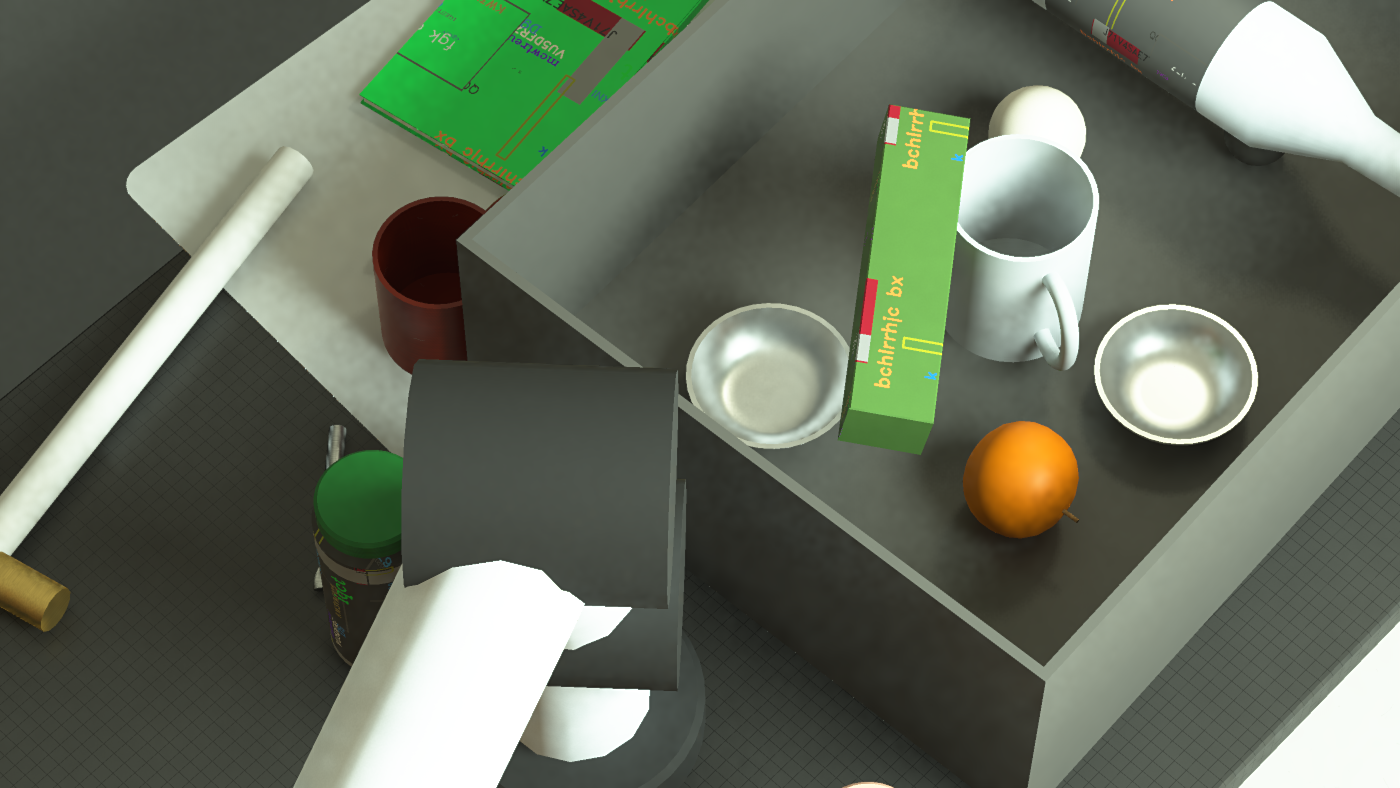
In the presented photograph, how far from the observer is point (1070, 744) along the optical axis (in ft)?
6.810

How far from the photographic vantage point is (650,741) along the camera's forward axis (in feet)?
6.838

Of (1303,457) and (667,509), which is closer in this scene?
(667,509)

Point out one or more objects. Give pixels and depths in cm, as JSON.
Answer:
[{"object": "mug", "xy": [1022, 219], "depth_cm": 226.4}, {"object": "box", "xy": [904, 280], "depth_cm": 210.1}]

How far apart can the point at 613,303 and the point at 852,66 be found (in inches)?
8.66

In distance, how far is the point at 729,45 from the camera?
86.82 inches

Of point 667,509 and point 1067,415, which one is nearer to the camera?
point 667,509

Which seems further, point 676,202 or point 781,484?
point 676,202

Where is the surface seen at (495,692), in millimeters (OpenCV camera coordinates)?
(-90, 131, 1722)

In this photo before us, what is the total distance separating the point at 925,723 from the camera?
2.092 meters

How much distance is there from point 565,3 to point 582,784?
0.532 m

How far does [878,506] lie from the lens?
219.4 cm

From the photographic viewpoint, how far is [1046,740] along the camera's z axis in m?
2.027

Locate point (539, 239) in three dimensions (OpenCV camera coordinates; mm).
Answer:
(-88, -85, 2156)

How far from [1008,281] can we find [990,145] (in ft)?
0.265

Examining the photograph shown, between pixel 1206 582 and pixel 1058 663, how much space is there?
0.178 meters

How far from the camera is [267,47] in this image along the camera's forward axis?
2770mm

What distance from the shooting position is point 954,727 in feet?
6.787
